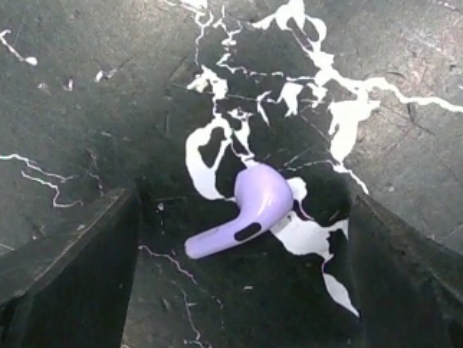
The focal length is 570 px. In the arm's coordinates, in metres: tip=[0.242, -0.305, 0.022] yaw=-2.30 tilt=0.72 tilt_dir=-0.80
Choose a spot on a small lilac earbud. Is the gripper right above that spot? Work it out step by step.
Small lilac earbud: pixel (263, 196)
Where the gripper would land: (241, 200)
Offset right in the image ≈ 0.006 m
Offset up in the image ≈ 0.003 m
Image right, in the arm's axes = (cos(yaw), sin(yaw)) = (cos(-2.30), sin(-2.30)) = (-0.666, -0.746)
Image up, in the arm's axes = (-sin(yaw), cos(yaw)) = (0.746, -0.666)
Move = offset right * image right + offset up * image up = 0.006 * (-0.666, -0.746) + 0.003 * (0.746, -0.666) = (-0.002, -0.006) m
Target = tip + move = (0.242, -0.305) + (-0.002, -0.006) = (0.240, -0.311) m
Distance to move = sqrt((-0.002)^2 + (-0.006)^2) = 0.006 m
Lined up (within 0.02 m)? 0.006 < 0.02, so yes
